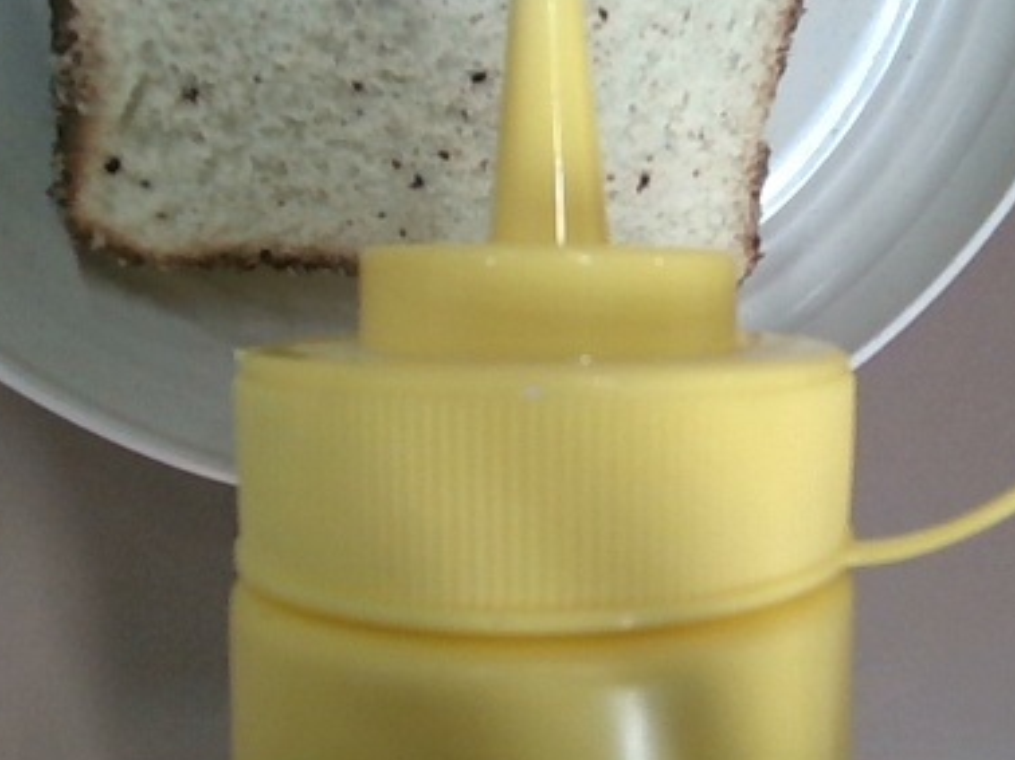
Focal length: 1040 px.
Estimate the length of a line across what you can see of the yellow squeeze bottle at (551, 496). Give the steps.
Actual size ≈ 5.4 cm
Opposite edges: (239, 493), (849, 500)
Size in the image = sqrt((849 - 239)^2 + (500 - 493)^2) = 610 px
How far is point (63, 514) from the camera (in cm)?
18.5
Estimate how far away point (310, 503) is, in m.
0.082
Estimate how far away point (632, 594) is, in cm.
7.8
